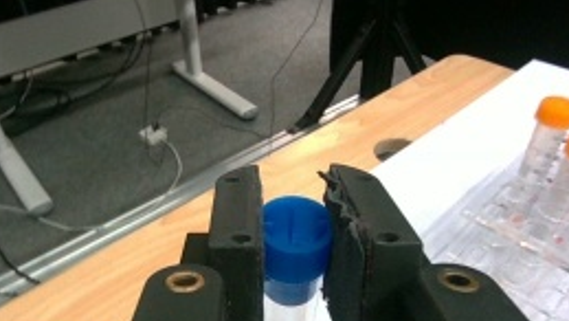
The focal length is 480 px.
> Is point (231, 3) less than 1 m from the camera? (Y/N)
N.
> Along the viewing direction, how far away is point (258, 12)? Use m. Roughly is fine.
Around 2.5 m.
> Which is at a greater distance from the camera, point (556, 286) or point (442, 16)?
Point (442, 16).
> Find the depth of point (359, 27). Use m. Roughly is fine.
Around 1.6 m.
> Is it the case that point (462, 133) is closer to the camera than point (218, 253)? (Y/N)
N.
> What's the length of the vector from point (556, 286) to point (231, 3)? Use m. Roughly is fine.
Around 2.3 m.
